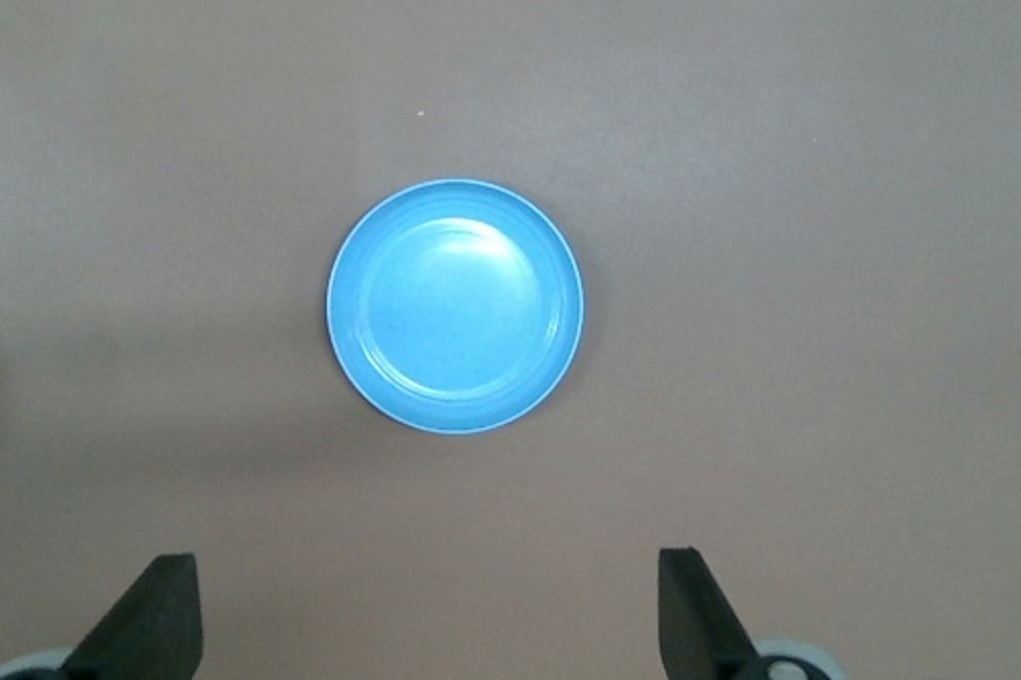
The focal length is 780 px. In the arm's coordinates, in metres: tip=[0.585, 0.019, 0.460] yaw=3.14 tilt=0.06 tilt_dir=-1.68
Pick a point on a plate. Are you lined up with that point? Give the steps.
Plate: at (457, 291)
Spot straight below the gripper: (458, 321)
Gap right in the image ~ -0.001 m
Gap up in the image ~ 0.024 m
Image right, in the arm's axes = (cos(yaw), sin(yaw)) = (cos(3.14), sin(3.14)) = (-1.000, 0.002)
Image up, in the arm's axes = (-sin(yaw), cos(yaw)) = (-0.002, -1.000)
Move = gap right * image right + gap up * image up = -0.001 * (-1.000, 0.002) + 0.024 * (-0.002, -1.000) = (0.001, -0.024) m
Target = tip + move = (0.585, 0.019) + (0.001, -0.024) = (0.586, -0.005) m
Distance to move = sqrt(0.001**2 + (-0.024)**2) = 0.024 m
Lined up (within 0.02 m)? 0.024 >= 0.02, so no
